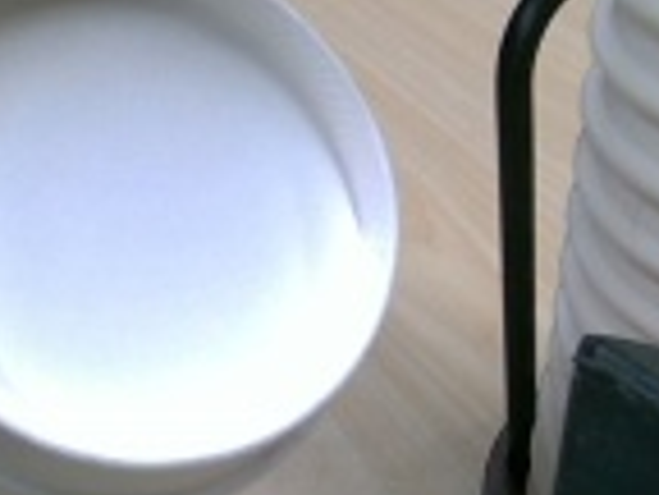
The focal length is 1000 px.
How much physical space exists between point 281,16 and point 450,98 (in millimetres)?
304

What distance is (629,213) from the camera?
0.174 m

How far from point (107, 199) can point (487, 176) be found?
27.7 centimetres

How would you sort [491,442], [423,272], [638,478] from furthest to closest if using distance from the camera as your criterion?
[423,272] → [491,442] → [638,478]

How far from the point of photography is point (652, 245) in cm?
17.0

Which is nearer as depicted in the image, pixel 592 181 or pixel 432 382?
pixel 592 181

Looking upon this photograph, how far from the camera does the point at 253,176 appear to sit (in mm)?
115

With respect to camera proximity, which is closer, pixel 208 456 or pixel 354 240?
pixel 208 456

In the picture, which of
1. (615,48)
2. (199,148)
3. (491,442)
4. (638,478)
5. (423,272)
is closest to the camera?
(638,478)

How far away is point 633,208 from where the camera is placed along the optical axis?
0.567 ft

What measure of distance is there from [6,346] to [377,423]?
195mm

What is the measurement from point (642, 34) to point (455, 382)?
14.9 cm

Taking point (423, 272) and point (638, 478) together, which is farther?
point (423, 272)

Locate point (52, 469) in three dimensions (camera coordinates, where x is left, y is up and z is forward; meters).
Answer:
(0.027, -0.022, 0.094)

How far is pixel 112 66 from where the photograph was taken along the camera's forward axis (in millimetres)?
110

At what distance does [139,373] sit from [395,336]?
0.696 feet

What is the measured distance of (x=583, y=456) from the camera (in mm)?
100

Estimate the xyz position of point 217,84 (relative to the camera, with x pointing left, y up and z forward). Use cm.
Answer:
(1.3, 1.9, 11.6)

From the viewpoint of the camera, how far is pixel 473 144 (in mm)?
389

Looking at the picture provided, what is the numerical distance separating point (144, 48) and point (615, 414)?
6.1cm

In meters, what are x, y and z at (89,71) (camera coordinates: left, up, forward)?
(0.026, 0.020, 0.109)

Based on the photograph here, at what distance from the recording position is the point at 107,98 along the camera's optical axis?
0.109m

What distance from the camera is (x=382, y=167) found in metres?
0.118
